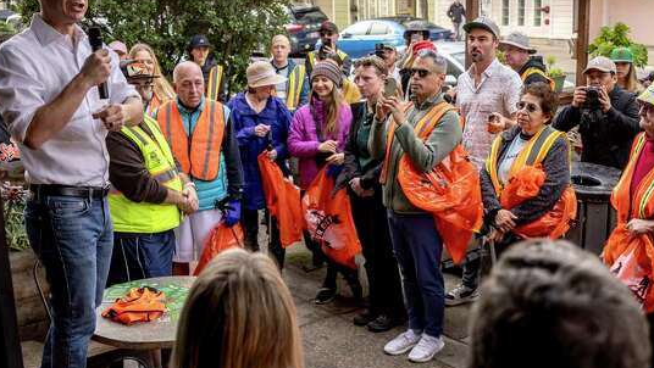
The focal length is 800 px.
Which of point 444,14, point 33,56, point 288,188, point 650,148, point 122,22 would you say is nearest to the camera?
point 33,56

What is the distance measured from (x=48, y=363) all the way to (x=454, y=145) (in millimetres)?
2918

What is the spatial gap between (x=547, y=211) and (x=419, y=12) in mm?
31828

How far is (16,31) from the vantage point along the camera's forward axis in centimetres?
1023

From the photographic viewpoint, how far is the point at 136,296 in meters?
4.29

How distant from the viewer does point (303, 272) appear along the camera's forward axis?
764cm

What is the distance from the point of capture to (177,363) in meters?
1.98

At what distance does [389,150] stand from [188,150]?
1426 millimetres

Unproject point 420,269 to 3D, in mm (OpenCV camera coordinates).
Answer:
(655, 604, 5652)

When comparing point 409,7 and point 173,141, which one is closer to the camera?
point 173,141

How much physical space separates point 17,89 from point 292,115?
395cm

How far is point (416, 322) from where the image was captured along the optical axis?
5.92 metres

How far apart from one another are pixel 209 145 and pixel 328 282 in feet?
6.16

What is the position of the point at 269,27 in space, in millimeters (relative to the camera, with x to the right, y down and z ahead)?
(-832, -2246, 11408)

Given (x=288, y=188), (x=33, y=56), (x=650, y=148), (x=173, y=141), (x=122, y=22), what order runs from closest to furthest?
(x=33, y=56), (x=650, y=148), (x=173, y=141), (x=288, y=188), (x=122, y=22)

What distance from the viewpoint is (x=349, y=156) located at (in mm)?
6328

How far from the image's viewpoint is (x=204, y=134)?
5701 mm

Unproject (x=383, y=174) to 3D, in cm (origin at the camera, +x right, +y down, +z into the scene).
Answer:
(40, -7, 572)

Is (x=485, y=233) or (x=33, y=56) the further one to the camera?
(x=485, y=233)

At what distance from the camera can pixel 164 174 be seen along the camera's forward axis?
5095 mm

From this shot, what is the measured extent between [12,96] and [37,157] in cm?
29

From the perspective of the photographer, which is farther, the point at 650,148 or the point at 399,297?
the point at 399,297

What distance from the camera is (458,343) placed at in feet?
19.5
